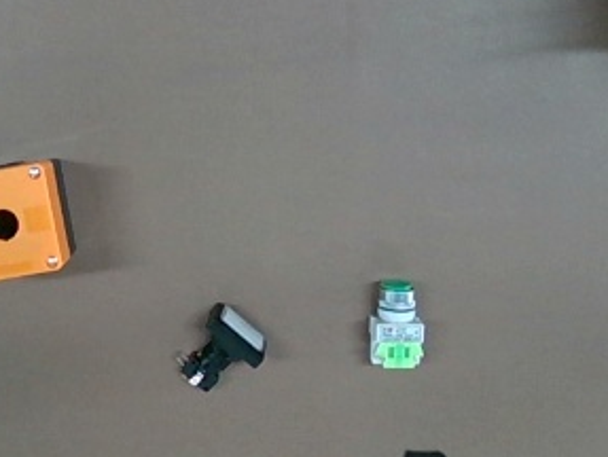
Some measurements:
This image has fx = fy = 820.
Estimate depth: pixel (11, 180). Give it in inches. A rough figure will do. 22
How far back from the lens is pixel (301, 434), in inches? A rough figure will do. 26
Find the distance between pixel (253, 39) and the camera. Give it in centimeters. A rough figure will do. 62
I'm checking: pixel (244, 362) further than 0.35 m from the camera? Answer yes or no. Yes
